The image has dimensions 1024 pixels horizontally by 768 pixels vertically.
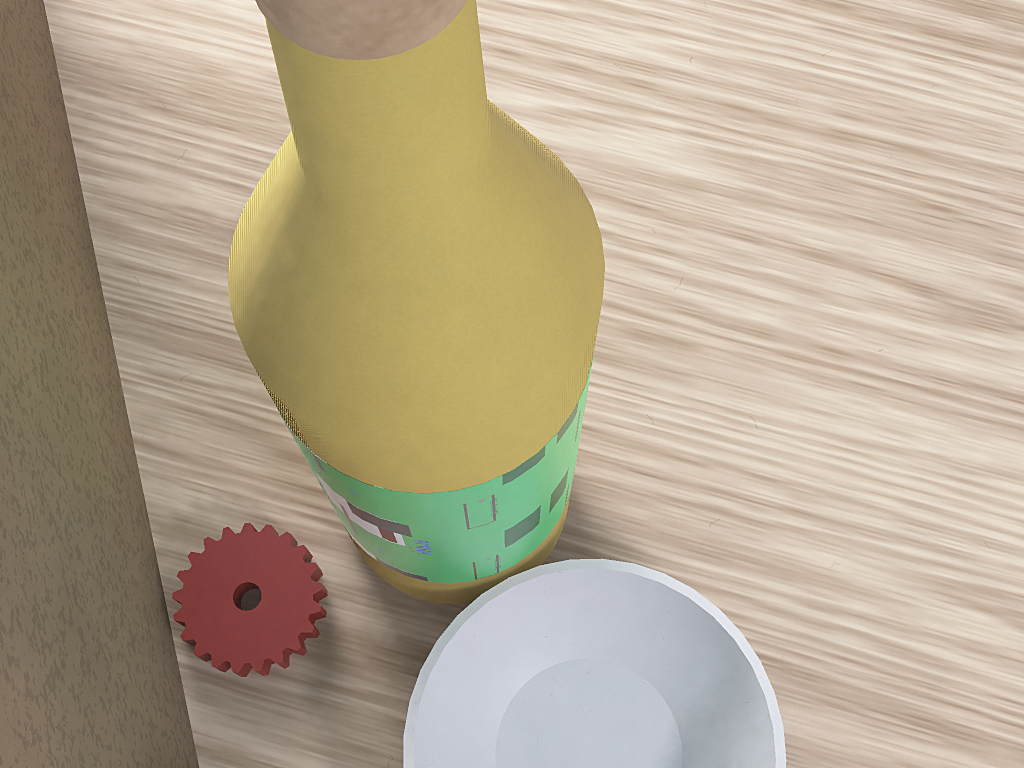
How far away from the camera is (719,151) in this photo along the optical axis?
0.480 meters

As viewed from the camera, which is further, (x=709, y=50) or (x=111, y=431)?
(x=709, y=50)

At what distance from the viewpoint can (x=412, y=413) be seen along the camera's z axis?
244 millimetres

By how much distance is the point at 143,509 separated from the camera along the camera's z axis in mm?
432

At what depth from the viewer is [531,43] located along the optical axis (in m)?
0.495

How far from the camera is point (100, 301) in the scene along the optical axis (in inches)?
17.90

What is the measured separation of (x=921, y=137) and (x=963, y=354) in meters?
0.085

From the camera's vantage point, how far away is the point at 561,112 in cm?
48.6

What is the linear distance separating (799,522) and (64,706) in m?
0.244

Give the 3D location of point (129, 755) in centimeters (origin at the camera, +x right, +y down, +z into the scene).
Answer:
(-9.8, 9.6, 33.6)

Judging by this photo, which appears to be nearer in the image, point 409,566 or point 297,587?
point 409,566

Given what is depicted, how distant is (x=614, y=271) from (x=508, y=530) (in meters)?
0.151

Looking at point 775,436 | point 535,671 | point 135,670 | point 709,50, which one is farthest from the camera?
point 709,50

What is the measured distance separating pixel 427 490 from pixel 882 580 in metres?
0.207

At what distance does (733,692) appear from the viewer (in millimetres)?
398

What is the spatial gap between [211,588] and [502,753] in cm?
10.6

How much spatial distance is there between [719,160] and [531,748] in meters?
0.220

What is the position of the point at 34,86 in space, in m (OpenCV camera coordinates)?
(-0.162, -0.101, 0.443)

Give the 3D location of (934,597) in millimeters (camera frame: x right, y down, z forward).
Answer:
(138, 70, 428)

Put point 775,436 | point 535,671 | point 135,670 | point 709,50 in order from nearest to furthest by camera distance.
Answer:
point 135,670
point 535,671
point 775,436
point 709,50

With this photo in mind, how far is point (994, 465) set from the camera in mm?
442

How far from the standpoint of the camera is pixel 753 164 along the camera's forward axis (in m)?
0.479

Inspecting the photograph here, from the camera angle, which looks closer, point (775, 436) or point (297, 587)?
point (297, 587)
